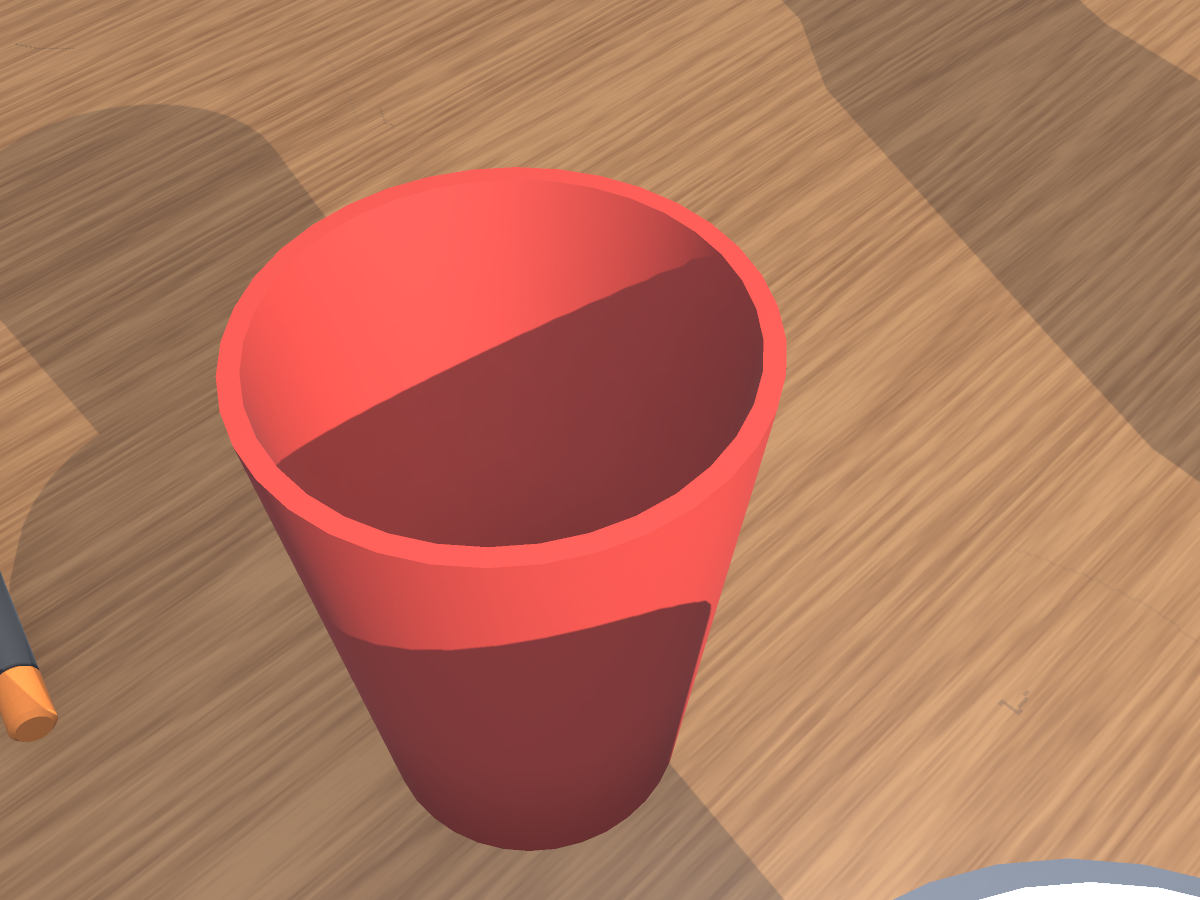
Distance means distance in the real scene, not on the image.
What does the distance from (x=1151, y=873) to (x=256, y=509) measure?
20.6cm

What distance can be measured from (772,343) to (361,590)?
0.062 meters

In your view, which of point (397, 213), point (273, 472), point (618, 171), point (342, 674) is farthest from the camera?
point (618, 171)

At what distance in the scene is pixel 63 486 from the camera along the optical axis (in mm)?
292

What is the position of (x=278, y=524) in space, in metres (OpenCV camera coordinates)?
(-0.040, 0.009, 0.175)

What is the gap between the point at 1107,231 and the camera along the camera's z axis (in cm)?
34.4

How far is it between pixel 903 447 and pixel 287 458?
5.85 inches

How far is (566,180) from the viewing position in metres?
0.205

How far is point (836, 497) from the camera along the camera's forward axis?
28.8cm

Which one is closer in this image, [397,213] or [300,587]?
[397,213]

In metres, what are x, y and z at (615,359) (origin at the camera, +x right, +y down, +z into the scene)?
(0.002, -0.015, 0.223)

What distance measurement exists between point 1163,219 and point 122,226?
0.260 metres

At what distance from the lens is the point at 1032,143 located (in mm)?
368

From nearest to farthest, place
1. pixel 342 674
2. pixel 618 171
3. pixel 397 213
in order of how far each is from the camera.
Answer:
1. pixel 397 213
2. pixel 342 674
3. pixel 618 171

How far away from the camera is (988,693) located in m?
0.257

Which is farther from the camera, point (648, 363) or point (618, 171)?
point (618, 171)

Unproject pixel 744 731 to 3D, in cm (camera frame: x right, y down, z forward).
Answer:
(2.6, 5.1, 25.2)

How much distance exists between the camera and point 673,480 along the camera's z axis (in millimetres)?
227

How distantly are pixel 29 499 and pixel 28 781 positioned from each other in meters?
0.067

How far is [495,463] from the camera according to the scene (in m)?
0.242

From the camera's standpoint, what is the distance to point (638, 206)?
202 mm

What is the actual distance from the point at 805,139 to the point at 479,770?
220 millimetres

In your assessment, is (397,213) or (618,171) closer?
(397,213)
